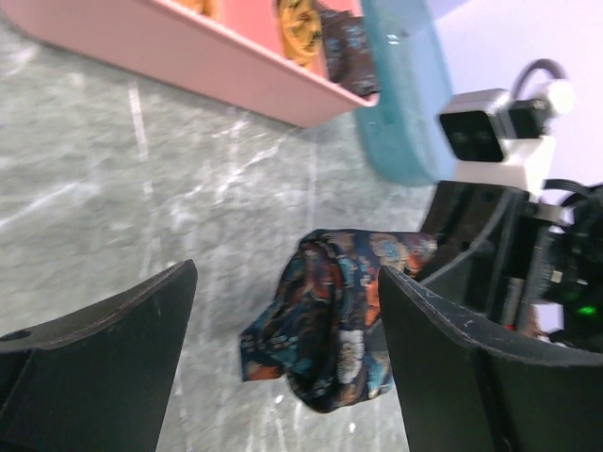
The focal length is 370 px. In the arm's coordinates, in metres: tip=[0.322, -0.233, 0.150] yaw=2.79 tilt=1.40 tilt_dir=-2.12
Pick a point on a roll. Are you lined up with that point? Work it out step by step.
Roll: pixel (330, 320)
Going straight down, the gripper lands at: (131, 313)
Error right in the picture ≈ 0.034 m
Error up in the picture ≈ -0.014 m
Picture right, in the arm's axes = (cos(yaw), sin(yaw)) = (cos(2.79), sin(2.79)) = (-0.939, 0.344)
Picture up, in the arm's axes = (-sin(yaw), cos(yaw)) = (-0.344, -0.939)
Move = error right * picture right + error up * picture up = 0.034 * (-0.939, 0.344) + (-0.014) * (-0.344, -0.939) = (-0.027, 0.025) m
Goal = tip + move = (0.322, -0.233) + (-0.027, 0.025) = (0.295, -0.208) m
Length of the move = sqrt((-0.027)^2 + 0.025^2) = 0.037 m
Lined up (within 0.02 m)? 0.037 >= 0.02, so no
